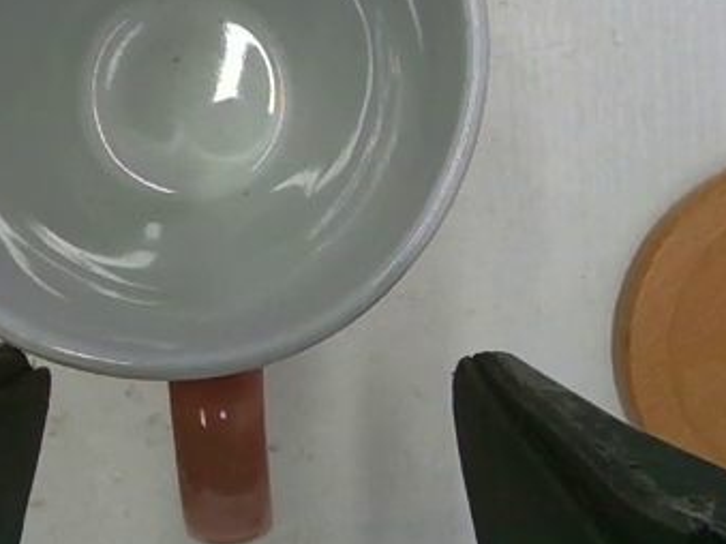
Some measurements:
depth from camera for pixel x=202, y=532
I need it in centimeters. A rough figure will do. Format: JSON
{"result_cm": 14}
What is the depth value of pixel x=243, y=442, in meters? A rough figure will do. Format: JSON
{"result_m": 0.14}
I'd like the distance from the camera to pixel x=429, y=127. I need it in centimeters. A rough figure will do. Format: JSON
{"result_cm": 12}
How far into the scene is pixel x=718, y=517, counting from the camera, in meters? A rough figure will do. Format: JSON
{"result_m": 0.08}
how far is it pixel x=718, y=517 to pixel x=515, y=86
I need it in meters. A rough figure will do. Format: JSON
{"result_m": 0.15}
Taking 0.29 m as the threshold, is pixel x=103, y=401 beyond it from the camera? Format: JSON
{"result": false}
